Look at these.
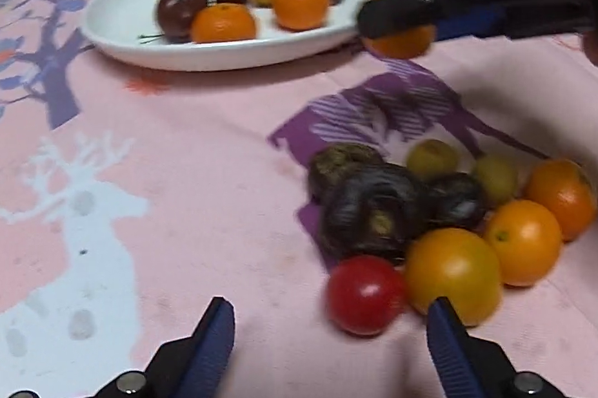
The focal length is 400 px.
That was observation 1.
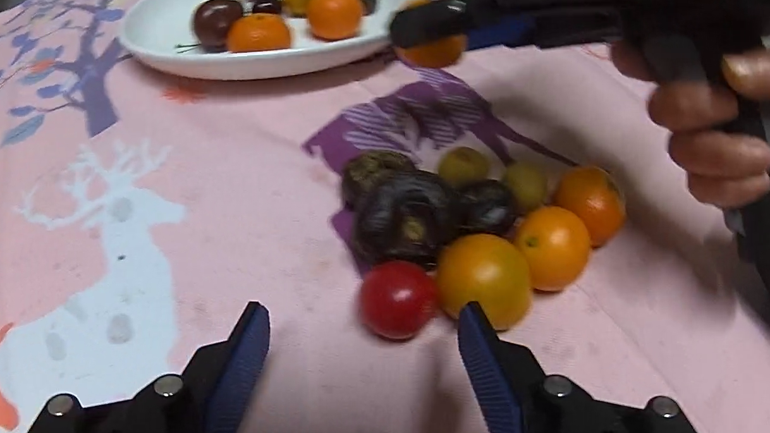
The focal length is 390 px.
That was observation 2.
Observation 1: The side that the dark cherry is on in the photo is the left.
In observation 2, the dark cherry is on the left.
